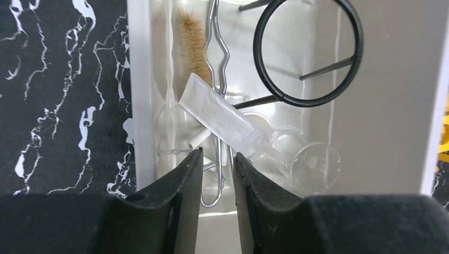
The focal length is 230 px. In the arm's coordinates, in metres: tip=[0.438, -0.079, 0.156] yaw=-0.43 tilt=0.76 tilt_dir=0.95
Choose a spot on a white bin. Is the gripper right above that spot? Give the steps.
White bin: pixel (379, 124)
Spot straight below the gripper: (200, 132)
Offset right in the picture ≈ 0.154 m
Offset up in the picture ≈ 0.015 m
Picture right, in the arm's axes = (cos(yaw), sin(yaw)) = (cos(-0.43), sin(-0.43)) = (0.909, -0.417)
Picture up, in the arm's axes = (-sin(yaw), cos(yaw)) = (0.417, 0.909)
Move = offset right × picture right + offset up × picture up = 0.154 × (0.909, -0.417) + 0.015 × (0.417, 0.909) = (0.146, -0.051) m
Goal = tip + move = (0.438, -0.079) + (0.146, -0.051) = (0.584, -0.130) m
Length of the move = √(0.146² + (-0.051)²) = 0.155 m
Lined up (within 0.02 m)? 0.155 ≥ 0.02, so no
